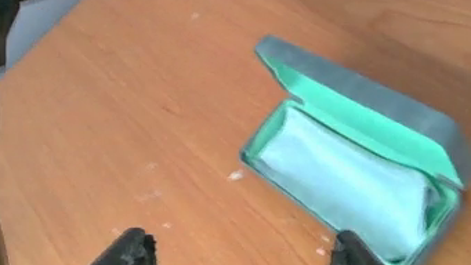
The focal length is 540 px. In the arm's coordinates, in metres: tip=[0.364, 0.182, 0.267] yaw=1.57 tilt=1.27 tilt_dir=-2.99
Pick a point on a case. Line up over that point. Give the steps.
Case: at (379, 119)
Where the gripper would land: below the image
Offset right in the image ≈ -0.002 m
Offset up in the image ≈ 0.156 m
Image right, in the arm's axes = (cos(yaw), sin(yaw)) = (cos(1.57), sin(1.57)) = (0.001, 1.000)
Image up, in the arm's axes = (-sin(yaw), cos(yaw)) = (-1.000, 0.001)
Move = offset right × image right + offset up × image up = -0.002 × (0.001, 1.000) + 0.156 × (-1.000, 0.001) = (-0.156, -0.002) m
Target = tip + move = (0.364, 0.182) + (-0.156, -0.002) = (0.208, 0.180) m
Length of the move = √((-0.156)² + (-0.002)²) = 0.156 m
Already lined up (within 0.02 m)? 0.156 ≥ 0.02, so no
